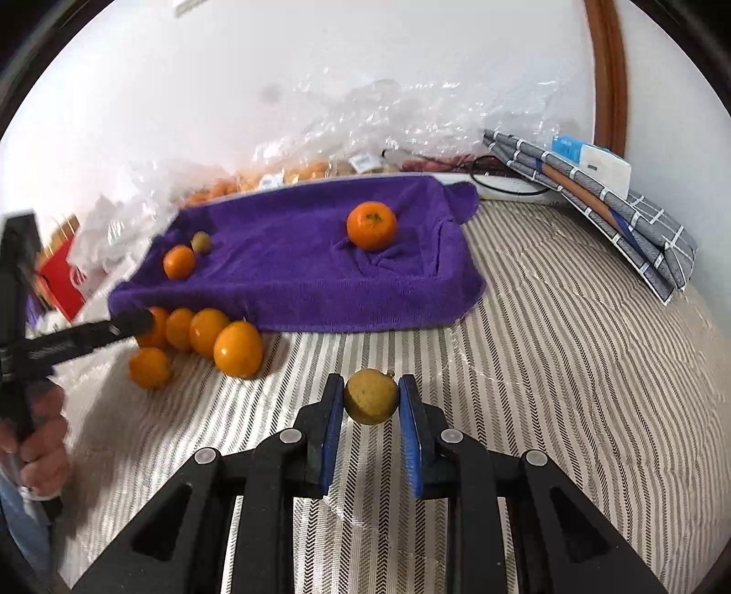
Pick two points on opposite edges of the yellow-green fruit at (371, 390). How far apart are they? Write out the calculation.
Real size: about 2.4 cm
Edges: (368, 425), (374, 368)
Size in the image = sqrt((374 - 368)^2 + (425 - 368)^2) = 57 px
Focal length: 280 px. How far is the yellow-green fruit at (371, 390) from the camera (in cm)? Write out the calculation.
Depth = focal length * real size / size in the image = 280 * 2.4 / 57 = 11.8 cm
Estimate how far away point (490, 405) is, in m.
0.14
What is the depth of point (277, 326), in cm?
18.9
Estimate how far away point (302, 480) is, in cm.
6.3
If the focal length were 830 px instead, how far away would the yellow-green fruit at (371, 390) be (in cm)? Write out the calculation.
Depth = focal length * real size / size in the image = 830 * 2.4 / 57 = 34.9 cm
